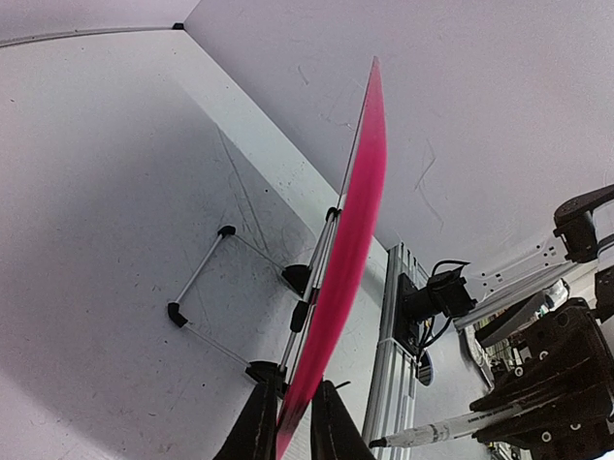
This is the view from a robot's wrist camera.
**Question:** How far does point (x=352, y=266) sit from point (x=126, y=143)?
(A) 65 cm
(B) 39 cm
**Answer:** B

**Question:** I'd like the distance from the camera to point (x=522, y=408).
(A) 28 cm
(B) 18 cm
(C) 42 cm
(D) 12 cm
**Answer:** D

**Question:** Let me check the distance from point (x=522, y=408) to point (x=168, y=100).
(A) 88 cm
(B) 55 cm
**Answer:** B

**Question:** Estimate how far from the lens point (x=126, y=143) is.
(A) 24 cm
(B) 11 cm
(C) 35 cm
(D) 17 cm
**Answer:** C

**Question:** How far is point (x=546, y=138) located from point (x=280, y=427)?
(A) 120 cm
(B) 76 cm
**Answer:** B

**Question:** What distance is point (x=307, y=210) from the camera at?
(A) 242 cm
(B) 59 cm
(C) 94 cm
(D) 151 cm
**Answer:** B

**Question:** Give the range difference of point (x=546, y=138) relative to point (x=168, y=100).
(A) 7 cm
(B) 18 cm
(C) 11 cm
**Answer:** C

